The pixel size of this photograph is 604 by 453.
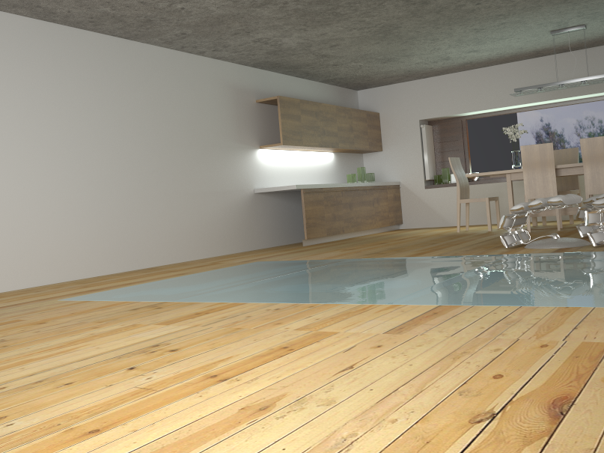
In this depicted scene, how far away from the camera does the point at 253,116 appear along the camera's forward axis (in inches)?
348

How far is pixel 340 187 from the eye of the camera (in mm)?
9467

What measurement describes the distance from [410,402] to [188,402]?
62 centimetres

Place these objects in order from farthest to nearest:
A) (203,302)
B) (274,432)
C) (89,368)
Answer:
(203,302)
(89,368)
(274,432)

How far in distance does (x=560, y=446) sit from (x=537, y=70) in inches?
373

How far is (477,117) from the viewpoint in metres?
10.8

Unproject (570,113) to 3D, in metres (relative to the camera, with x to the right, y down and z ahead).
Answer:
(4.09, -1.72, 10.11)

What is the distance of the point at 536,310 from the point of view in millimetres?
2860

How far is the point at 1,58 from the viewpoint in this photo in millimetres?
5693

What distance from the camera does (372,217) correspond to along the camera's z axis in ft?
33.7

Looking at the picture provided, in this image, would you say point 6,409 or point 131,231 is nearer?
point 6,409

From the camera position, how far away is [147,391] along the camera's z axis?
2.03m

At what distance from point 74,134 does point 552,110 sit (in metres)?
7.27

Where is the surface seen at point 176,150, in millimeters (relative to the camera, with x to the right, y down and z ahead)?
(-1439, -865, 7530)

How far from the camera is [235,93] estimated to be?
8.52 meters

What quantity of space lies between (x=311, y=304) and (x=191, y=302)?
843 mm

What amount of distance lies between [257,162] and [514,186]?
4081 millimetres

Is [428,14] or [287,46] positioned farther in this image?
[287,46]

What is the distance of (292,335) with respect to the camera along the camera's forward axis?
2.74 meters

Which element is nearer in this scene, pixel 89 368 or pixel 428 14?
pixel 89 368

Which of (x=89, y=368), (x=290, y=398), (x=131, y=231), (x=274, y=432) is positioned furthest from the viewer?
(x=131, y=231)

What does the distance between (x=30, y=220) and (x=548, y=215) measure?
6.11m

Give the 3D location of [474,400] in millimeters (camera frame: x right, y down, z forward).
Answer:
(435, 436, 1702)
